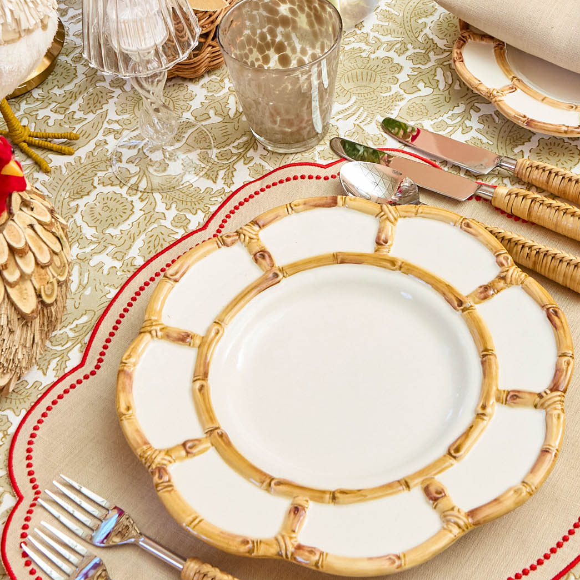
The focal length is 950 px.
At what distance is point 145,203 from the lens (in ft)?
3.67

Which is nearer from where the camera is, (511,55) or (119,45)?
(119,45)

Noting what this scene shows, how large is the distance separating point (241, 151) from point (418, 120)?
218mm

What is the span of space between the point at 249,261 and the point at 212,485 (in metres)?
0.26

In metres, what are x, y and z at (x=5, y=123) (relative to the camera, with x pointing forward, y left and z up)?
(1.20, 0.36, 0.21)

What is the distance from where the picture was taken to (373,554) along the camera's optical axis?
0.77 metres

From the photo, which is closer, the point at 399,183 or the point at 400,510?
the point at 400,510

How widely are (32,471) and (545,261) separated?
55 cm

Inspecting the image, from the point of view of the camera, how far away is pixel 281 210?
3.29 ft

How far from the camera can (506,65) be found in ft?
3.86

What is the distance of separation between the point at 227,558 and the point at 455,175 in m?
0.50

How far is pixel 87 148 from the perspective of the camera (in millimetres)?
1180

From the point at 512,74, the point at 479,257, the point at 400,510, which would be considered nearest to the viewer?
the point at 400,510

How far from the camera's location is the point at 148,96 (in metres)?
1.09

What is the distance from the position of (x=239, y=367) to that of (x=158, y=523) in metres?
0.17

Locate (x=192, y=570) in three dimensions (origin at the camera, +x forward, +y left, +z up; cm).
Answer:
(79, 8, -23)

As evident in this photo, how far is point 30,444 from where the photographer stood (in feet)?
2.99

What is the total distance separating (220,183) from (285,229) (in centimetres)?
16

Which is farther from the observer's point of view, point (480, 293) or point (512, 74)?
point (512, 74)

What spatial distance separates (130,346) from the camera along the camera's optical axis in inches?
36.5

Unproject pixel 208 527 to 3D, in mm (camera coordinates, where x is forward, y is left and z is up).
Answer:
(784, 68, -197)

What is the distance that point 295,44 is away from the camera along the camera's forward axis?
1.14m

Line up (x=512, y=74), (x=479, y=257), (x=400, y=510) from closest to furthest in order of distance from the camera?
(x=400, y=510), (x=479, y=257), (x=512, y=74)
